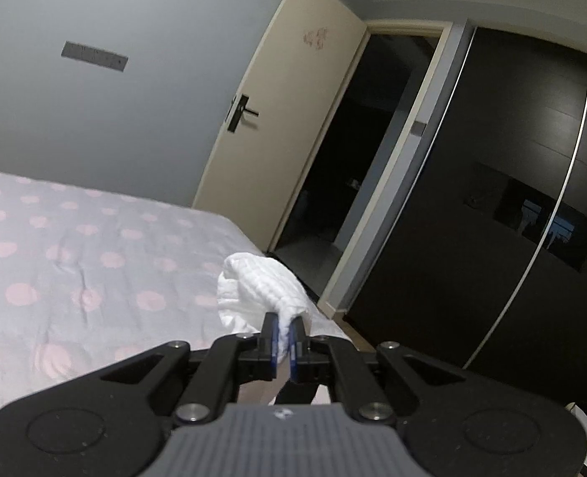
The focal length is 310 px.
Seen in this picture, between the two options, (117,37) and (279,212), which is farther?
(279,212)

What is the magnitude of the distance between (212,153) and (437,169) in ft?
4.43

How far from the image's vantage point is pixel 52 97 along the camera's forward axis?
122.5 cm

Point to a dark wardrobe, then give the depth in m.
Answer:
(519,217), 1.211 m

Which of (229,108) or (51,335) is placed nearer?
(51,335)

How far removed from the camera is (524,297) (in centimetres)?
113.6

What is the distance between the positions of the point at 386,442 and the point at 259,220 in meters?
2.30

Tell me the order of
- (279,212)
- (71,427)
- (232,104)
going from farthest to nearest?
(279,212), (232,104), (71,427)

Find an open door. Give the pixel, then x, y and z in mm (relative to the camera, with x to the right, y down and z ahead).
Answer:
(282, 134), at (-77, -723, 2081)

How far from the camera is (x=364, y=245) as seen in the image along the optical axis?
71.63 inches

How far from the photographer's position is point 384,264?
177.2cm

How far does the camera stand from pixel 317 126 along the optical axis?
223.2cm

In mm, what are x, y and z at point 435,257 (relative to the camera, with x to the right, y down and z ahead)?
(754, 98, 1534)

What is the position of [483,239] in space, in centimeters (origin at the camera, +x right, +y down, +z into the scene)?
(94.4, -0.1, 134.8)

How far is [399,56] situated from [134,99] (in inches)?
102.94

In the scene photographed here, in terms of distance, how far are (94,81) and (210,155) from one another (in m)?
0.89

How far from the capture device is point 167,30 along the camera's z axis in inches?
55.80

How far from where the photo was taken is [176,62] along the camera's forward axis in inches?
60.75

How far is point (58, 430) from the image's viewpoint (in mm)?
38
